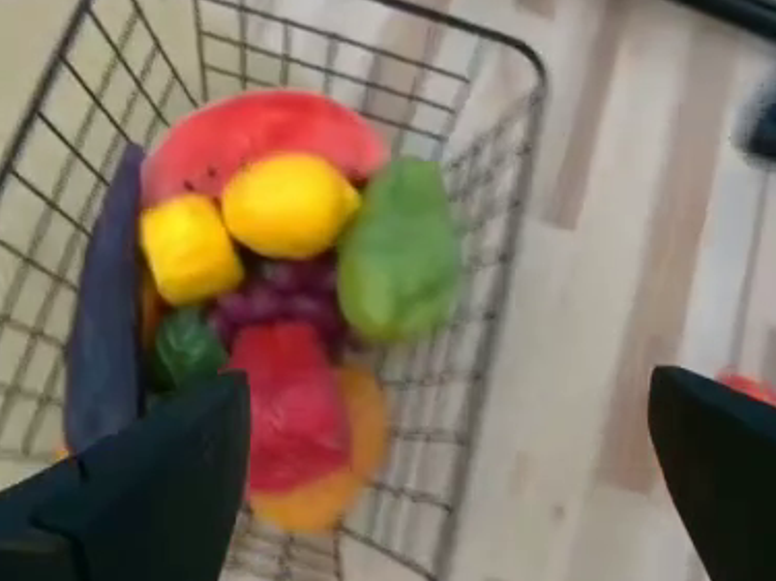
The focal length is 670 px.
Suppose the picture is drawn on a screen starting at its bottom row. Which shows up first, the red pepper seen at (296, 412) or the lemon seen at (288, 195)?
=> the red pepper
After mirroring the image top-to-bottom, which would appear higher, the lemon or the red pepper seen at (296, 412)?
=> the red pepper
